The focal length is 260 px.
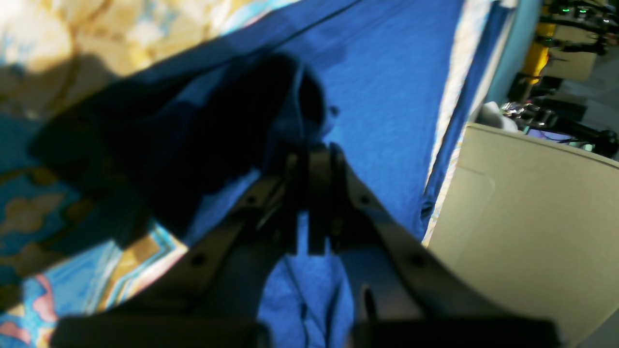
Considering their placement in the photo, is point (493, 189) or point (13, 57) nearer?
point (13, 57)

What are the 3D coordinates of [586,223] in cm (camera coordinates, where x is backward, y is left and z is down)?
(-55.3, -58.2, 9.9)

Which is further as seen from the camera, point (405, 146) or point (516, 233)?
point (516, 233)

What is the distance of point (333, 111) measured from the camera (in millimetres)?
179

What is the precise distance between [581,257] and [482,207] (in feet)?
0.723

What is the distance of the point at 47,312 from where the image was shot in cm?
9.0

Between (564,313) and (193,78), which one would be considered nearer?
(193,78)

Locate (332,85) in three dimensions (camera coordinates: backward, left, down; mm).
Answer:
(-168, -11, -59)

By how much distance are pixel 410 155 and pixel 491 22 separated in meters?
0.293

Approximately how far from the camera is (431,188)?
20.17 inches

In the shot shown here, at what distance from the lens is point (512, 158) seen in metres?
0.589

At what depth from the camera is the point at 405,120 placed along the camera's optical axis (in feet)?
0.950

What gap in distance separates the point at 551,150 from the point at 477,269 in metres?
0.404

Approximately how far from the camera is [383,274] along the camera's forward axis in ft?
0.224

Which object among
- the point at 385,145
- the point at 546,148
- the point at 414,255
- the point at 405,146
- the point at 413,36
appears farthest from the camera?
the point at 546,148

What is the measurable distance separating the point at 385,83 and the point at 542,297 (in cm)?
81.4

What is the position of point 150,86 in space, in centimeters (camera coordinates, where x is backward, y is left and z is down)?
(-9.0, 5.7, -3.1)

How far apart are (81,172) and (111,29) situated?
0.046 m

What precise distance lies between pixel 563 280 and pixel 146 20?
35.87 inches

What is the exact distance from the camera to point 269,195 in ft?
0.299

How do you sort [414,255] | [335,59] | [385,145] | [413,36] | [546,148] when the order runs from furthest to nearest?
1. [546,148]
2. [385,145]
3. [413,36]
4. [335,59]
5. [414,255]

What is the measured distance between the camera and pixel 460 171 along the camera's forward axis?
26.63 inches

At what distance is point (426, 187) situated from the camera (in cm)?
48.6
